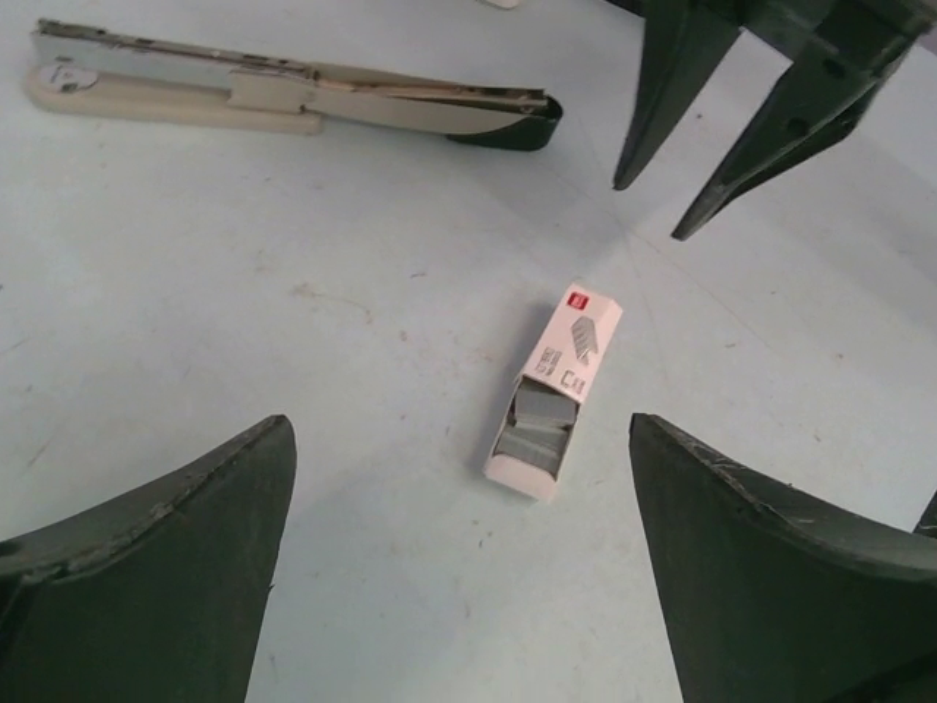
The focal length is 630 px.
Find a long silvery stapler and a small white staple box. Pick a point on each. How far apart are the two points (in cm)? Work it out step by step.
Long silvery stapler: at (110, 73), depth: about 32.8 cm
Small white staple box: at (562, 365), depth: about 27.2 cm
Offset across the image: about 27.5 cm
Depth offset = 32.8 - 27.2 = 5.6 cm
Total distance = sqrt(offset across the image^2 + depth offset^2) = sqrt(27.5^2 + 5.6^2) = 28.1 cm
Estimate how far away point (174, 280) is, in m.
0.284
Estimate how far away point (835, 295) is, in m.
0.359
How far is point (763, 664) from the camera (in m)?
0.083
